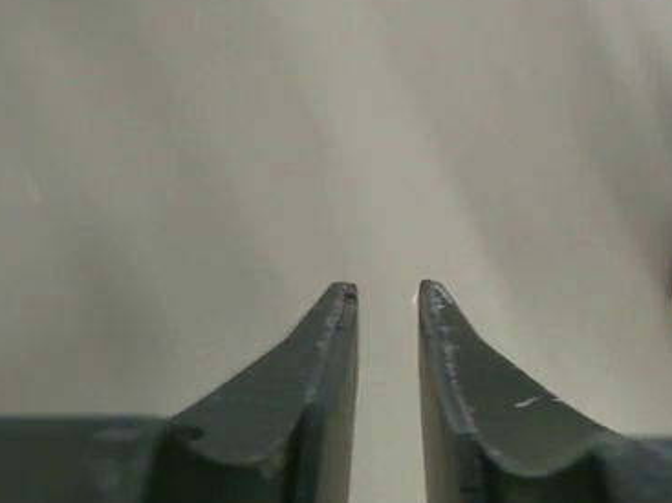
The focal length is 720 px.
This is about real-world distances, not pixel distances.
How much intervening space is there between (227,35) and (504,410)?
0.582 feet

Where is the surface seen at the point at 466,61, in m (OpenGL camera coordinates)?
(0.051, 0.075, -0.276)

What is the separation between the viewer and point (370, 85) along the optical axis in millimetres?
251

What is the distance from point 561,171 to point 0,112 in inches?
8.19

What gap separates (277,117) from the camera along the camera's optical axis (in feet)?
0.757

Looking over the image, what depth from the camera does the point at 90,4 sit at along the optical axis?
207 millimetres

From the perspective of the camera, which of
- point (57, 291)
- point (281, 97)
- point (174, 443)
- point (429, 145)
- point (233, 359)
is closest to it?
point (174, 443)

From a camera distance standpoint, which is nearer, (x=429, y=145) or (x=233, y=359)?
(x=233, y=359)

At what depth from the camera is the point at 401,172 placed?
252 millimetres

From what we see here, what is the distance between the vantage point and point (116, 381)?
0.641 feet

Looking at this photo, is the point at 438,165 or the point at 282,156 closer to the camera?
the point at 282,156

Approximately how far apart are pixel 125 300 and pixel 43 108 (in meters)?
0.057

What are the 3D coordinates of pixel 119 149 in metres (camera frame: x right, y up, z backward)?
(-0.061, 0.029, -0.205)

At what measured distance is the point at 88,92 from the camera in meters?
0.203

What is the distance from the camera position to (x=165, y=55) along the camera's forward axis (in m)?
0.216

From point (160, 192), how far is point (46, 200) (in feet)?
0.100

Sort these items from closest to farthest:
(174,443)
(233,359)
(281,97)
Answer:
(174,443), (233,359), (281,97)

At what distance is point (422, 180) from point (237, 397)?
0.581ft

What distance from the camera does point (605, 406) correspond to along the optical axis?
11.12 inches

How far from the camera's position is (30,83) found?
0.642 ft

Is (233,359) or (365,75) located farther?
(365,75)

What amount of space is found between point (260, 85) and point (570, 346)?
0.156 metres

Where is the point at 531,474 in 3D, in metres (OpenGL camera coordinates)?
(0.012, -0.013, -0.043)
